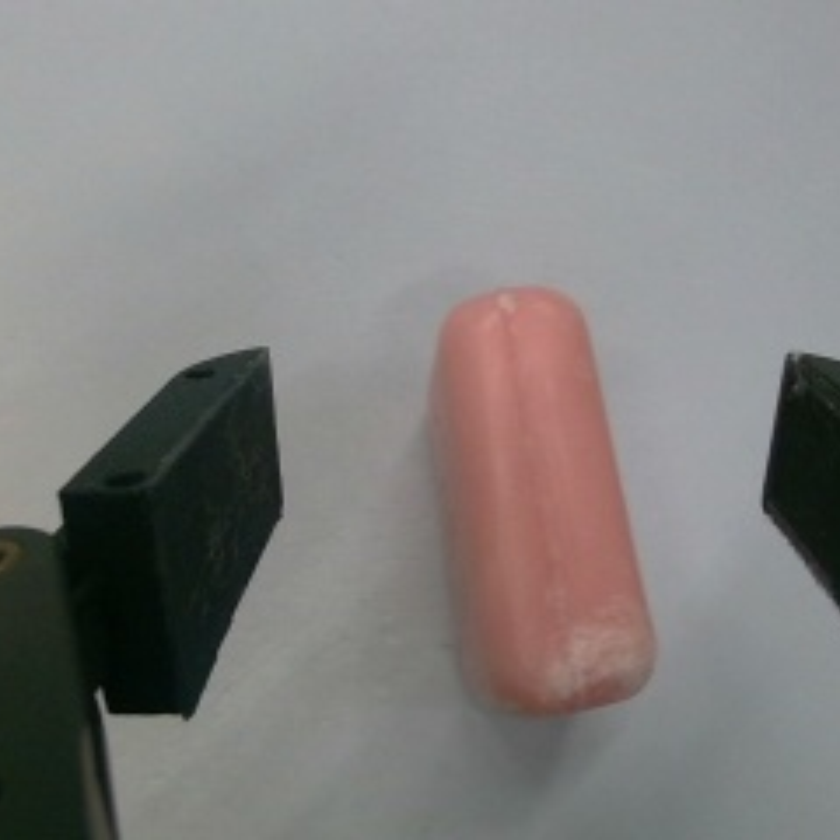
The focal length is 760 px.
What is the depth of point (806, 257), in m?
0.222
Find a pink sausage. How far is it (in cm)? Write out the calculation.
Location: (540, 502)
Endpoints: (500, 293), (569, 710)
Apparent span = √((569 - 500)² + (710 - 293)²) = 423 px
Real span ≈ 7.5 cm
Distance = focal length · real span / apparent span = 760 · 7.5 / 423 = 13.5 cm
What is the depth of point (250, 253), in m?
0.201
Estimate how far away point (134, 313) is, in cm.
19.2
